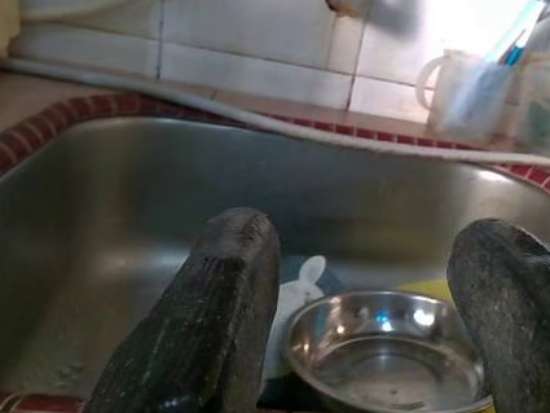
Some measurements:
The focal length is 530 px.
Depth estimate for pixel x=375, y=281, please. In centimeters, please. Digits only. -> 48.9
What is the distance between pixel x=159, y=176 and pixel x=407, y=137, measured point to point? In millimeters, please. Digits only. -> 222
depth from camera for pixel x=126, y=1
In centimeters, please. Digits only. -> 48.0
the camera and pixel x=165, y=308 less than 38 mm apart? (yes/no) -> no
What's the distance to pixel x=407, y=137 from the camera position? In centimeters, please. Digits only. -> 47.3
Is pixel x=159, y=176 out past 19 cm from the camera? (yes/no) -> yes
